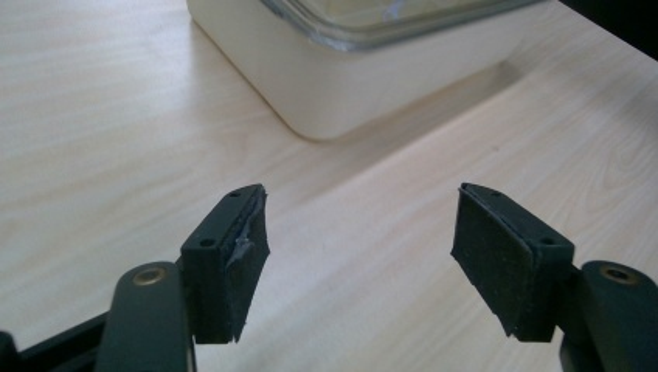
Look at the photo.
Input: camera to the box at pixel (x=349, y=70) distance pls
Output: 178 mm or so.
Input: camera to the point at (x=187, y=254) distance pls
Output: 68 mm or so.
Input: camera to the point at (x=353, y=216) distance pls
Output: 208 mm or so.
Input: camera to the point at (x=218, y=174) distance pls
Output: 202 mm or so.
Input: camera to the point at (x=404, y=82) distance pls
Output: 235 mm or so.
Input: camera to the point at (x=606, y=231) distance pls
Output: 251 mm or so.
